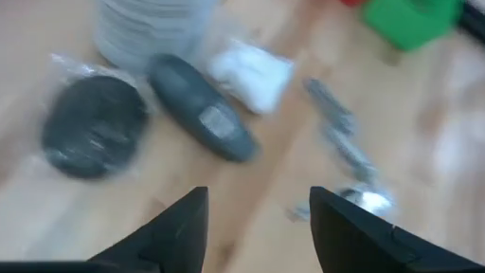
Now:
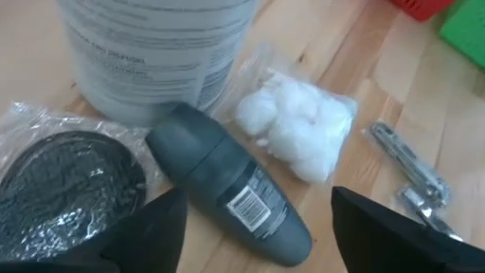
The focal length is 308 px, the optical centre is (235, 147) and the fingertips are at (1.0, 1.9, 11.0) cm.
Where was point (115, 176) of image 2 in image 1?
[128, 106]
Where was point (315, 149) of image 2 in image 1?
[262, 91]
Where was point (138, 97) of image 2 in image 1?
[144, 50]
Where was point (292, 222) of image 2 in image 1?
[244, 134]
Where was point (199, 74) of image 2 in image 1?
[185, 36]
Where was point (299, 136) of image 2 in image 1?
[251, 82]
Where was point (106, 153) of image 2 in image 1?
[120, 90]
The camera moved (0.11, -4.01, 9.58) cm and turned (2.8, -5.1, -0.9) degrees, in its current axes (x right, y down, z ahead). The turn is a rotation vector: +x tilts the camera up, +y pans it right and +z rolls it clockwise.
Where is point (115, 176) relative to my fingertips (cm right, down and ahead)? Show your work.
Match in image 1: (128, 106)
Lens distortion: small
Without the rotation = (128, 106) rotated by (-2.8, 5.1, 0.9) degrees = (159, 121)
Shift in y = 121 - 176 = -55 px
Pixels from centre = 121 - 147 = -26 px
Depth = (focal length × move down - pixels from centre × move ahead) / shift = (308 × (-4.01) - (-26) × 9.58) / (-55) = (-1235.08 - (-249.08)) / (-55) = -986 / (-55) = 17.9 cm
Right of the camera = (x - centre x) × depth / focal length = (115 - 235) × 17.9 / 308 = -7.0 cm
Down from the camera = (y - centre y) × depth / focal length = (176 - 147) × 17.9 / 308 = 1.7 cm
From the fingertips = (right, down, depth) - fingertips = (-7.0, 1.7, 17.9) - (1.0, 1.9, 11.0) = (-8.0, -0.2, 6.9) cm
If I closed now, would that point be between the fingertips? no
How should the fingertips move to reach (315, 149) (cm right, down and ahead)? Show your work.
Match in image 1: (262, 91)
Lens distortion: small
Without the rotation = (262, 91) rotated by (-2.8, 5.1, 0.9) degrees = (290, 107)
Shift in y = 107 - 149 = -42 px
Pixels from centre = 107 - 147 = -40 px
Depth = (focal length × move down - pixels from centre × move ahead) / shift = (308 × (-4.01) - (-40) × 9.58) / (-42) = (-1235.08 - (-383.2)) / (-42) = -851.88 / (-42) = 20.3 cm
Right of the camera = (x - centre x) × depth / focal length = (315 - 235) × 20.3 / 308 = 5.3 cm
Down from the camera = (y - centre y) × depth / focal length = (149 - 147) × 20.3 / 308 = 0.1 cm
From the fingertips = (right, down, depth) - fingertips = (5.3, 0.1, 20.3) - (1.0, 1.9, 11.0) = (4.3, -1.8, 9.3) cm
If I closed now, would that point be between the fingertips? no
